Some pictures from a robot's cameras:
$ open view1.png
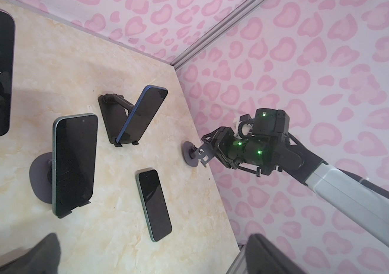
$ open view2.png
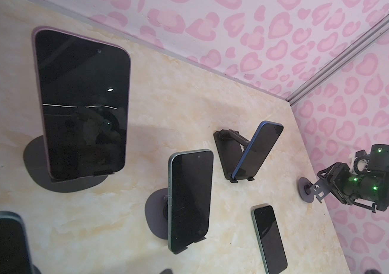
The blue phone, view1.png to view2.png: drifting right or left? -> right
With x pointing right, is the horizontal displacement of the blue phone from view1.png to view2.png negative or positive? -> positive
